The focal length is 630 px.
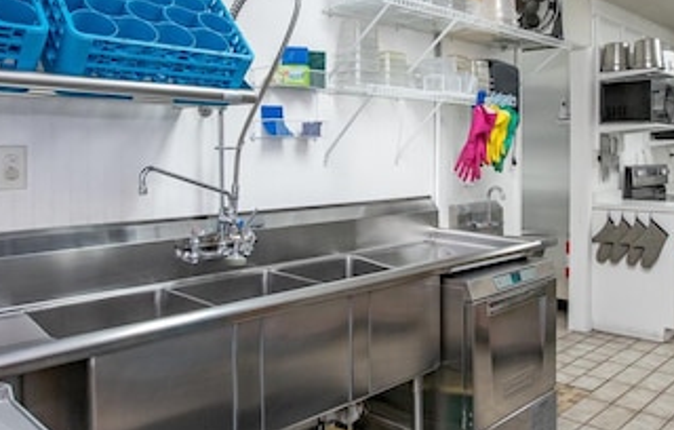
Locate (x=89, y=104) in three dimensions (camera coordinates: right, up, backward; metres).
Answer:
(-0.79, 0.36, -2.14)

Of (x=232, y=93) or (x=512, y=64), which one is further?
(x=512, y=64)

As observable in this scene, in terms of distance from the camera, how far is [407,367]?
236cm

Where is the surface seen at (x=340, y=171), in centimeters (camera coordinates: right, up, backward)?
(3, 20, -288)

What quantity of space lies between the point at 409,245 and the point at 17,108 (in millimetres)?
1736

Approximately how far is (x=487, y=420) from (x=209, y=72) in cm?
165

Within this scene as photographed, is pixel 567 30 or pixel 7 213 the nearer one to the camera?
pixel 7 213

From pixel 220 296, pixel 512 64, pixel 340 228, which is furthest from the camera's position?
pixel 512 64

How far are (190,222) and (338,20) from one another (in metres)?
1.16

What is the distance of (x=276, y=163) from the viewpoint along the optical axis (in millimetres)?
2656

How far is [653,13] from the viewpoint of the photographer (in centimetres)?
491

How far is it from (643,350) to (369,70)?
2.81 m

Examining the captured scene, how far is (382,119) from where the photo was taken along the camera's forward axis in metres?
3.03

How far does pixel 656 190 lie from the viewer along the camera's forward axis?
16.2 feet

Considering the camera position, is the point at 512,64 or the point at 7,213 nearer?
the point at 7,213

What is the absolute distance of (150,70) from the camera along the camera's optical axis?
1866 millimetres

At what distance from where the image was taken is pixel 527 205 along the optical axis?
4919mm

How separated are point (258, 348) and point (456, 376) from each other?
896 millimetres

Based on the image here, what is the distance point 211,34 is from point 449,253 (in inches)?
56.0

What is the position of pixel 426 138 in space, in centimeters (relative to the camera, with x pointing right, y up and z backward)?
(48, 41, -325)

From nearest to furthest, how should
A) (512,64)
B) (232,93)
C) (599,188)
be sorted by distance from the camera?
(232,93) < (512,64) < (599,188)

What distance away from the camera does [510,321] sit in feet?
8.32

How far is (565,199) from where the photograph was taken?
4662 mm
